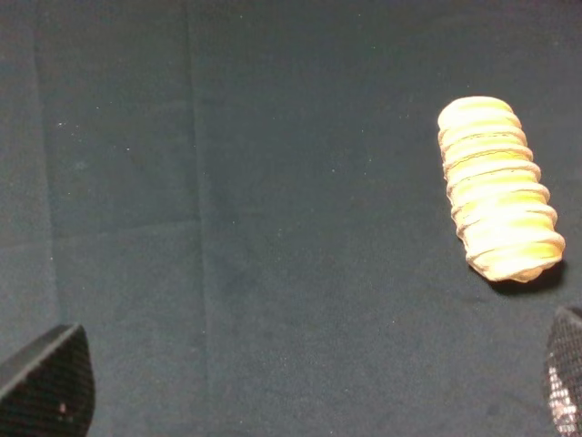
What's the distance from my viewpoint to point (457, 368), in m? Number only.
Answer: 0.348
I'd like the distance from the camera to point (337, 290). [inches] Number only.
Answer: 14.7
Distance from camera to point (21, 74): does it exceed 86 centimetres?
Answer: Nope
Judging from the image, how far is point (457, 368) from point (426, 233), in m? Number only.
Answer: 0.095
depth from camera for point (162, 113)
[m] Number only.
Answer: 0.450
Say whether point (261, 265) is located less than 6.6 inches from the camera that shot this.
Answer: Nope
